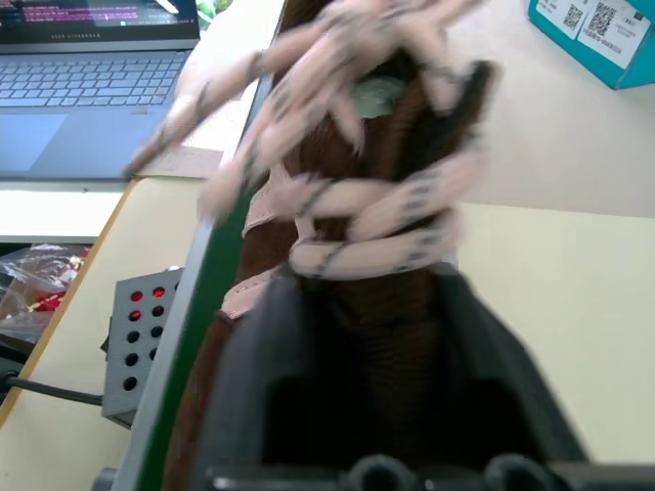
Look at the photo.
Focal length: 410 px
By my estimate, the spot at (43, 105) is 50.4 cm from the camera.
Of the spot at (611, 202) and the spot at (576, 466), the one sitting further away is the spot at (611, 202).
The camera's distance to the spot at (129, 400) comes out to 14.5 cm.
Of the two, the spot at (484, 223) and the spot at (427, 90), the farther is the spot at (484, 223).
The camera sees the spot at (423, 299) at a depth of 7.0 cm.
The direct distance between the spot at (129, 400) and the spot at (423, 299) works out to 12.5 cm.
